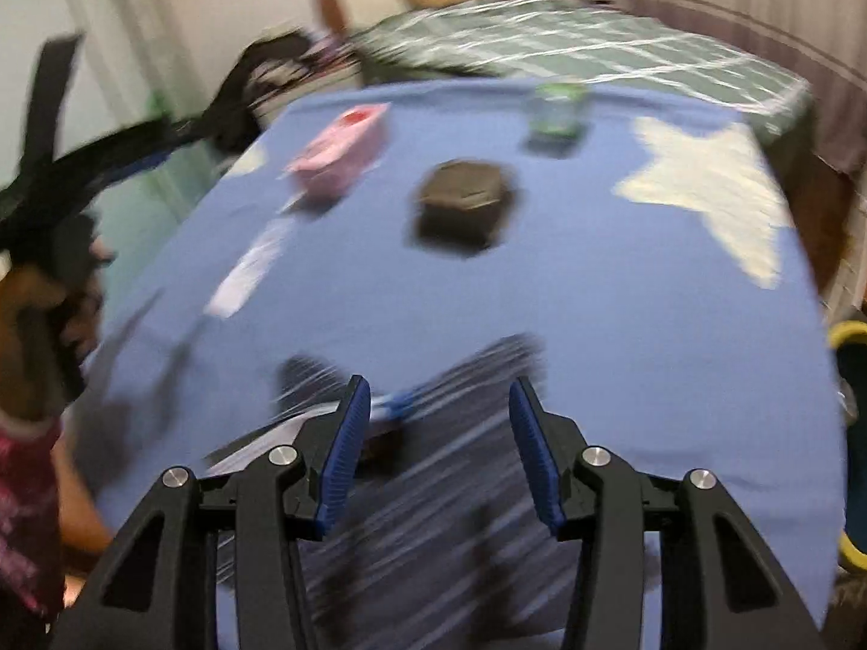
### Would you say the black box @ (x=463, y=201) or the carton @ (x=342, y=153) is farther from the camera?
The carton

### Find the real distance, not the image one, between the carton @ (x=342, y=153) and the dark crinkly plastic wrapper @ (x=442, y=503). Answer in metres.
0.28 metres

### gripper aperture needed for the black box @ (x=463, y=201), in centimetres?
6 centimetres

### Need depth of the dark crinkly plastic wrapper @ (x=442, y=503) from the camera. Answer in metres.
0.14 metres

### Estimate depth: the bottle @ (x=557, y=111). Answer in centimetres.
30 centimetres

